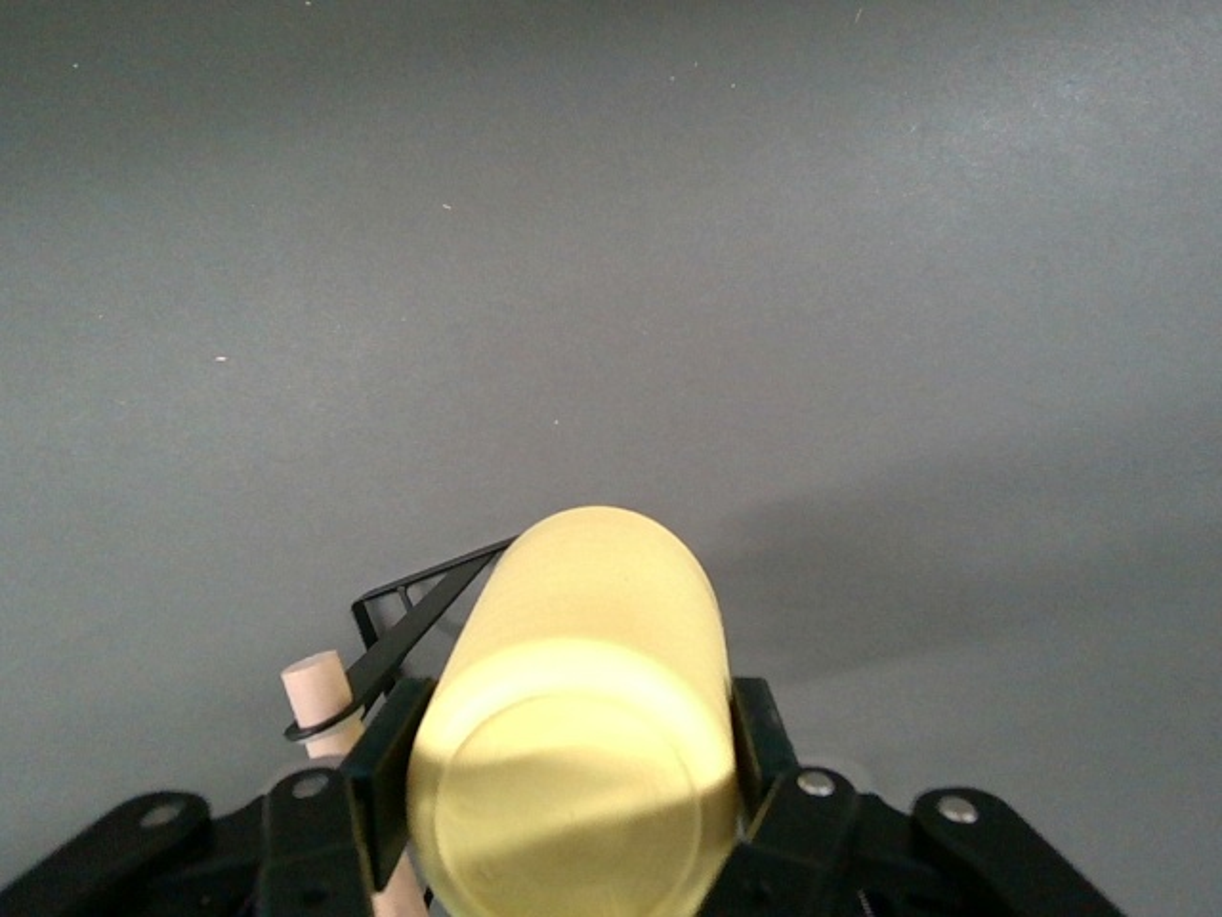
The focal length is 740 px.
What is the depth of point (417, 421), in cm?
35.0
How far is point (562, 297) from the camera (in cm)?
34.3
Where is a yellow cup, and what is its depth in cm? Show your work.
Position in the image: (569, 774)
Endpoints: (428, 711), (728, 711)
Size in the image = 728 - 428 = 300 px
True size ≈ 5.3 cm
Distance = focal length × true size / size in the image = 740 × 5.3 / 300 = 13.1 cm
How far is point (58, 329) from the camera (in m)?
0.352
